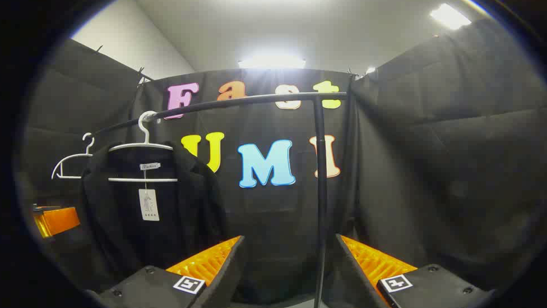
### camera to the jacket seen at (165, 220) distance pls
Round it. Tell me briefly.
The jacket seen at (165, 220) sits 37 centimeters from the camera.

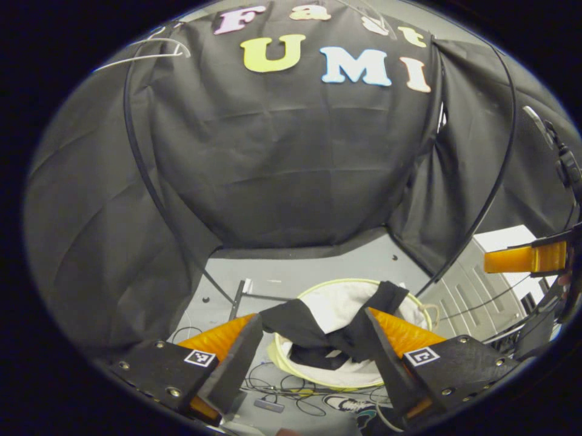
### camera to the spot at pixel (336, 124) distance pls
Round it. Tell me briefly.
The spot at pixel (336, 124) sits 87 centimeters from the camera.

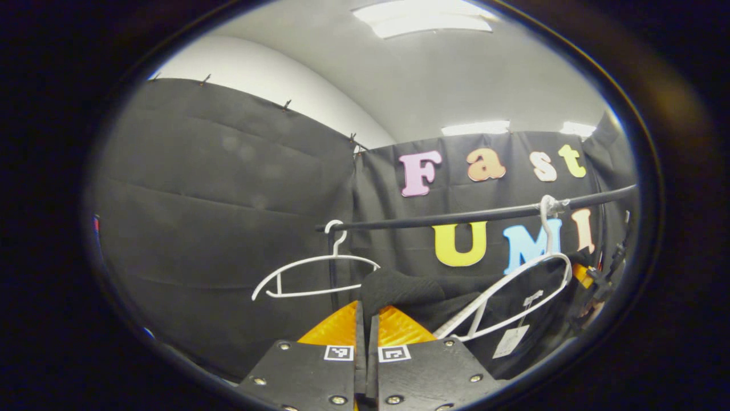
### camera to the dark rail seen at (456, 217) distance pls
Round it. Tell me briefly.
The dark rail seen at (456, 217) sits 26 centimeters from the camera.

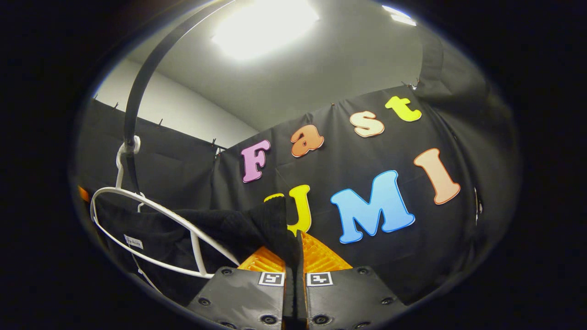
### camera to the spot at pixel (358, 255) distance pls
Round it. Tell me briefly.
The spot at pixel (358, 255) sits 48 centimeters from the camera.

